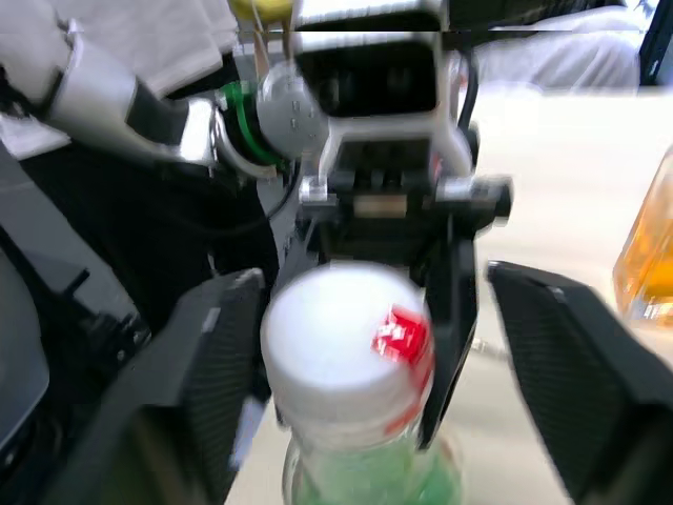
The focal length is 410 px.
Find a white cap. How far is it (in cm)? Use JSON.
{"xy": [344, 395], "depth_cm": 7.5}
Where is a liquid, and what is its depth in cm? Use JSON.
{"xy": [644, 270], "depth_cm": 26.7}
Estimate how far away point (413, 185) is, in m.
0.133
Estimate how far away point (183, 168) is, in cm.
30.8
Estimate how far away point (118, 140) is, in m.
0.286
